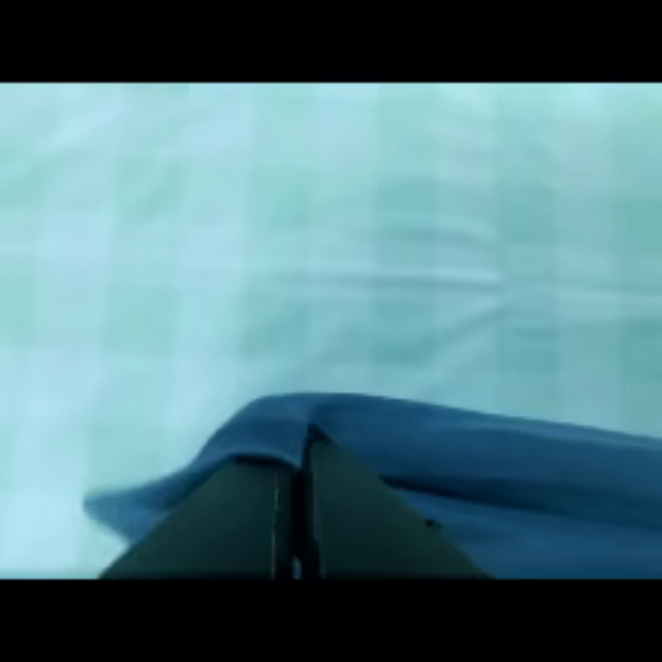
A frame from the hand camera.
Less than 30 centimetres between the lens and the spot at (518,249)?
No.
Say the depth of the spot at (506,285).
45.1 centimetres.
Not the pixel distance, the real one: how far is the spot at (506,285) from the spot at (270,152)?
17.3 centimetres.
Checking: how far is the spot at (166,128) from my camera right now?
44.8 centimetres.
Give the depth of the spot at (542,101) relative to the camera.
48.3 centimetres.
